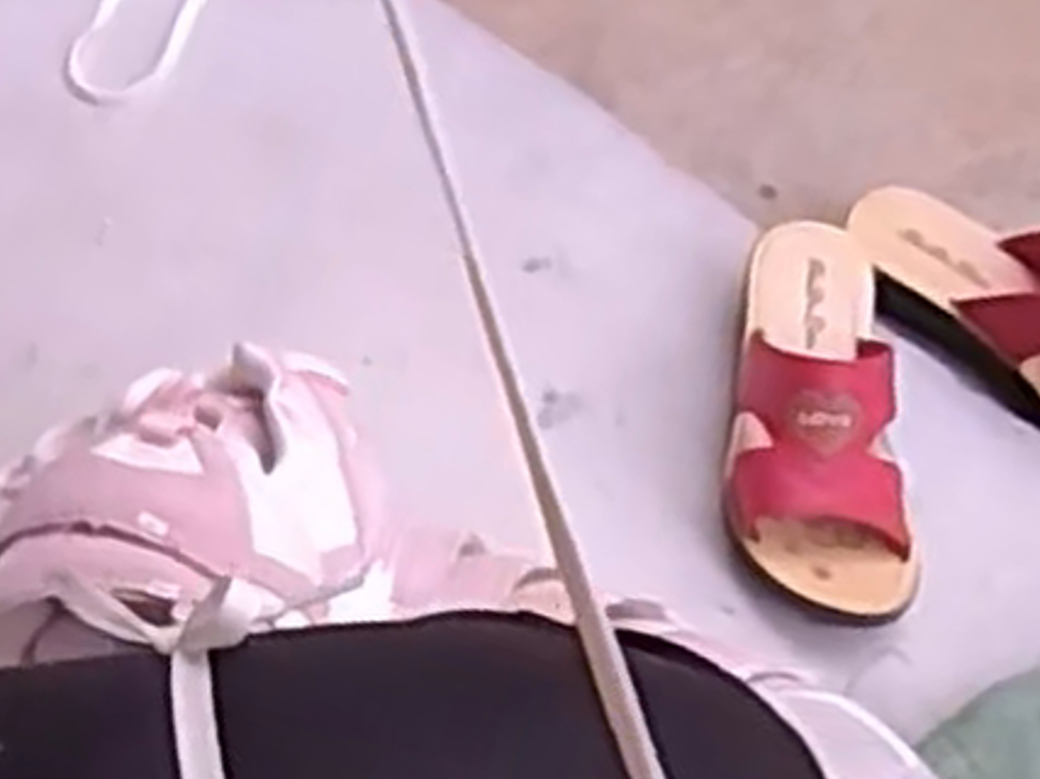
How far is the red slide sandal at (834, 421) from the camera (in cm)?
89.8
